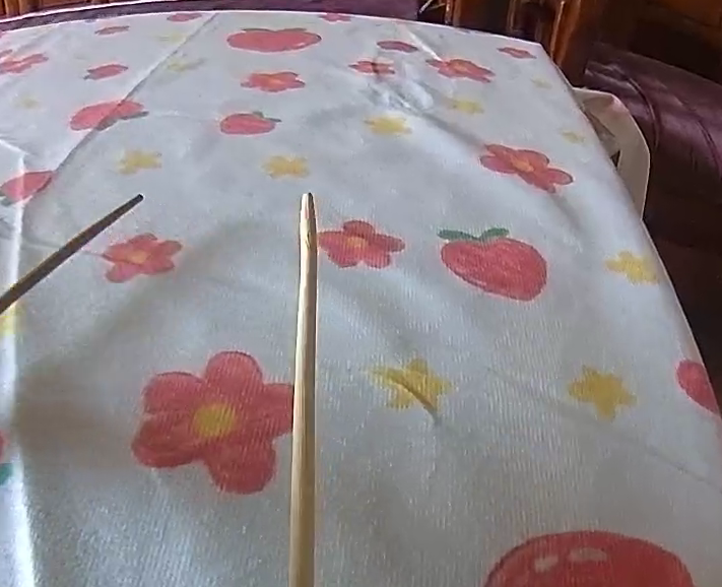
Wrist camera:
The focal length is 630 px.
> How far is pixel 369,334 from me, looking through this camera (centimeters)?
Roughly 23.1 cm.
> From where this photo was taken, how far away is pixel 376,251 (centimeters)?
Depth: 27.2 cm.
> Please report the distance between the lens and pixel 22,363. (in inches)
Depth: 8.2 in.
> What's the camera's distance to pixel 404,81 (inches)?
17.7 in.
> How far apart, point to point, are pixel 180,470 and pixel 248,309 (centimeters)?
Around 7.6 cm.
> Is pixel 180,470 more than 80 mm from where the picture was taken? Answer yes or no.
yes
